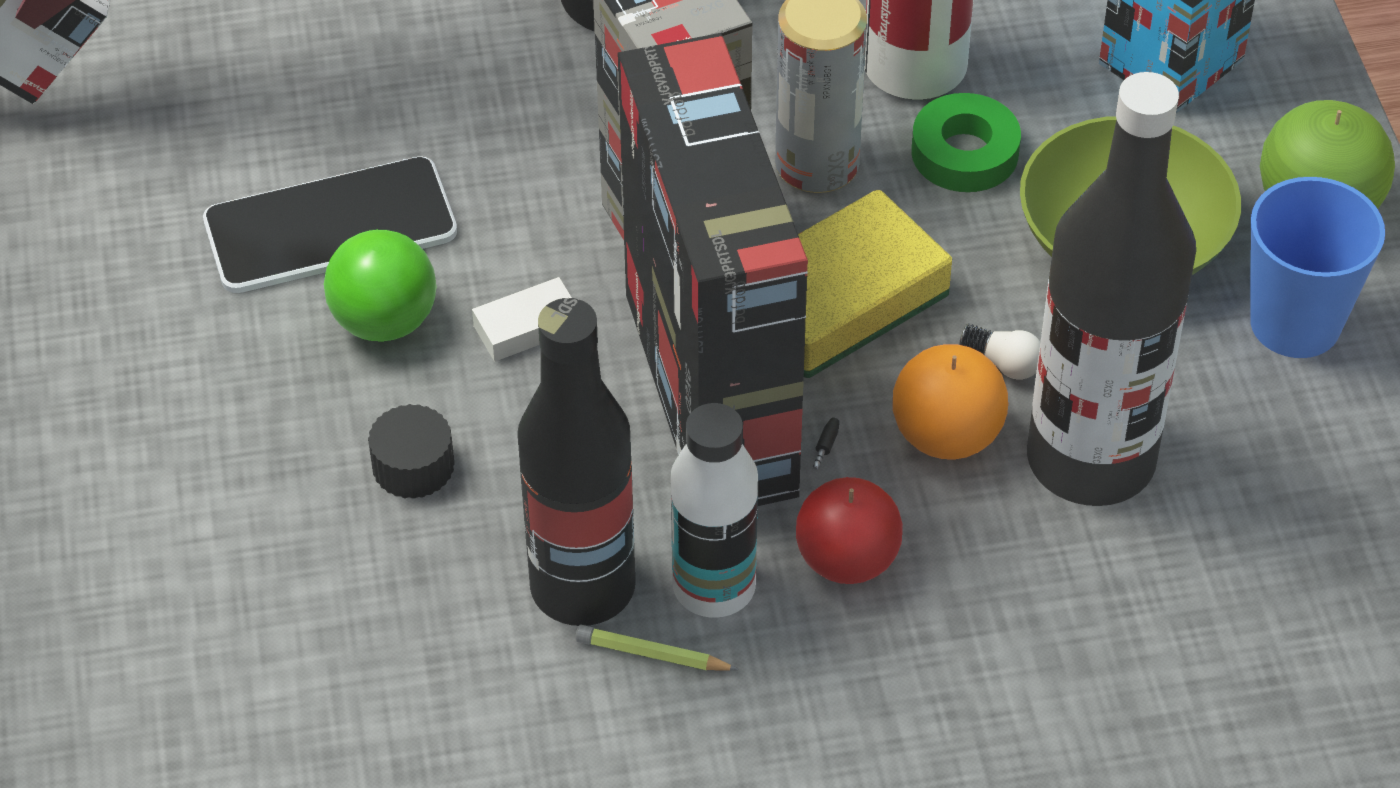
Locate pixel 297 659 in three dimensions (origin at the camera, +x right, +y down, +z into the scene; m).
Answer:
(-0.224, 0.147, 1.708)

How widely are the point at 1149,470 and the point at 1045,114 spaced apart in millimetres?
299

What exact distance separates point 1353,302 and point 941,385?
258 millimetres

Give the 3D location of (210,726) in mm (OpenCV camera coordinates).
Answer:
(-268, 182, 1681)

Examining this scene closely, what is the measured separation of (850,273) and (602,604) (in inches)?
10.62

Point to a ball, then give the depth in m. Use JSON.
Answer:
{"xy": [380, 285], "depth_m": 1.801}

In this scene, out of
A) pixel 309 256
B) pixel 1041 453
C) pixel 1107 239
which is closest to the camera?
pixel 1107 239

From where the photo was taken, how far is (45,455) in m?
1.797

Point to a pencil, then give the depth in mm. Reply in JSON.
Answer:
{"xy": [649, 649], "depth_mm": 1700}

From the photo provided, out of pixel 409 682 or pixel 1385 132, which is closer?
pixel 409 682

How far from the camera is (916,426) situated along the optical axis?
5.770 feet

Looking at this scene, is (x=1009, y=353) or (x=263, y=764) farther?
(x=1009, y=353)

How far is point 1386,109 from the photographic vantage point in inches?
124.55

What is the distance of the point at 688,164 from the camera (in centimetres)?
165.4

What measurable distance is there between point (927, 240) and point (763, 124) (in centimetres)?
16.5

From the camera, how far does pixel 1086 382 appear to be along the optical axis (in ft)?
5.539

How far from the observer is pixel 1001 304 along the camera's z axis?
73.49 inches

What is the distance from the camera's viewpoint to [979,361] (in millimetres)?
1764

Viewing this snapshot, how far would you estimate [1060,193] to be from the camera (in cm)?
190.5
